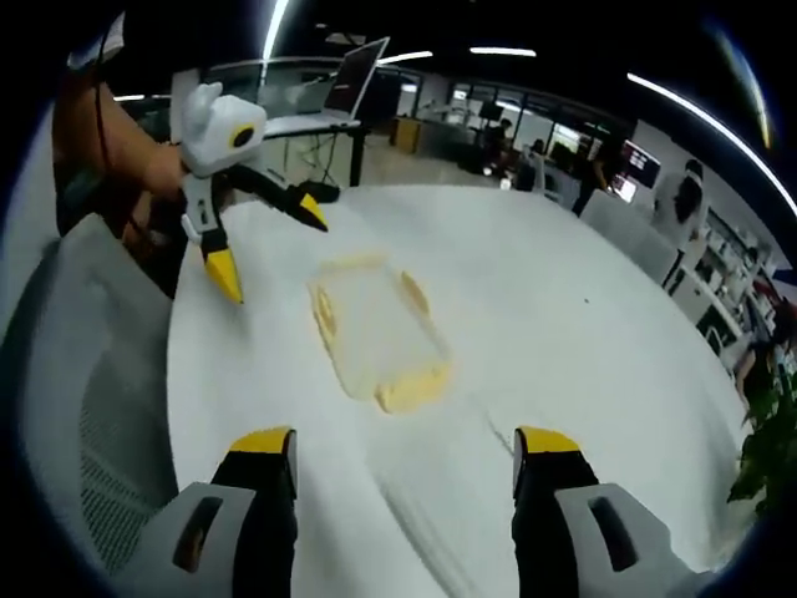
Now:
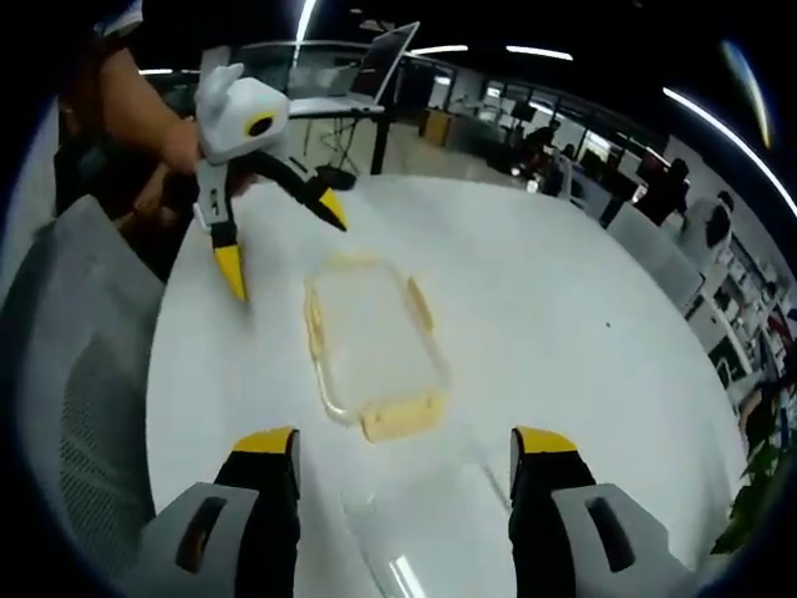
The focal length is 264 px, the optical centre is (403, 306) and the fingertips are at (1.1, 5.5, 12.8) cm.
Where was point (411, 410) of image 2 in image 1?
[421, 383]
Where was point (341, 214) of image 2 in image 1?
[321, 216]
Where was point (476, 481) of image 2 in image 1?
[485, 440]
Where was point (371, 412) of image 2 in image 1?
[386, 387]
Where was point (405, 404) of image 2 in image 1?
[415, 378]
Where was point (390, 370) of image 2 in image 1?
[396, 351]
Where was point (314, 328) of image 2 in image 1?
[325, 320]
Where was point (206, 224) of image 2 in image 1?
[196, 232]
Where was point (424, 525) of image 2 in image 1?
[444, 481]
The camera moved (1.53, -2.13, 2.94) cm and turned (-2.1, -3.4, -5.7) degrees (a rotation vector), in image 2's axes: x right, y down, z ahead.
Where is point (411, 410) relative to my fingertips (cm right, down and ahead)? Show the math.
Match in image 1: (421, 383)
Lens distortion: too large to triangulate
Depth ≈ 19.6 cm
Right of the camera ≈ 0.6 cm
Down from the camera ≈ 8.2 cm
From the fingertips = (right, down, depth) - fingertips = (0.6, 8.2, 19.6) - (1.1, 5.5, 12.8) = (-0.5, 2.7, 6.8) cm
Is that point where the fingertips would close? no
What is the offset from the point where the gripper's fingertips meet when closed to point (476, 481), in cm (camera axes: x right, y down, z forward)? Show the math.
Match in image 1: (485, 440)
Lens distortion: too large to triangulate
Depth ≈ 16.4 cm
Right of the camera ≈ 5.6 cm
Down from the camera ≈ 13.4 cm
From the fingertips = (right, down, depth) - fingertips = (5.6, 13.4, 16.4) - (1.1, 5.5, 12.8) = (4.5, 7.9, 3.6) cm
Is that point where the fingertips would close? no
